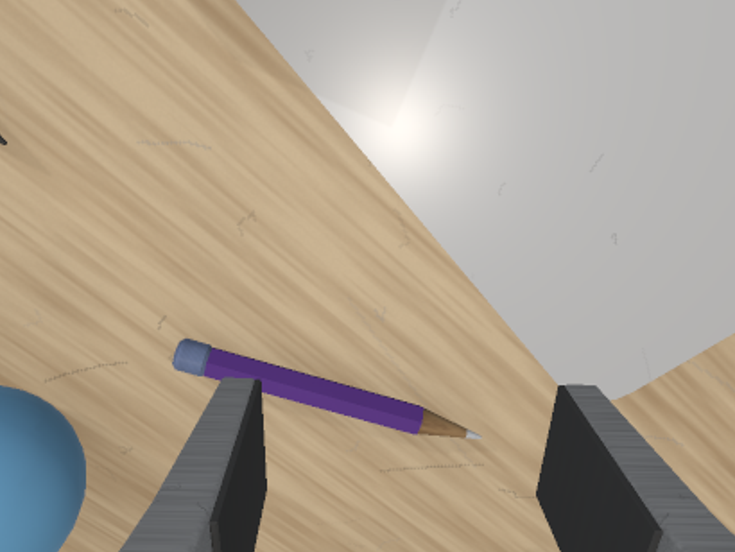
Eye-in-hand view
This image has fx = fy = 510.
> How far forward, along the gripper's axis, is the pencil seen at [316, 391] from the tips of the jaws?
1: 2.4 cm
2: 5.0 cm
3: 10.3 cm
2
> Figure out the three-component gripper-frame offset to point [696, 264].
1: right: 7.9 cm / up: 1.2 cm / forward: 5.4 cm
2: left: 7.9 cm / up: 1.2 cm / forward: 5.4 cm
1
> Which direction, left or right, aligns the end effector with the pencil seen at [316, 391]?
1: left
2: right
1
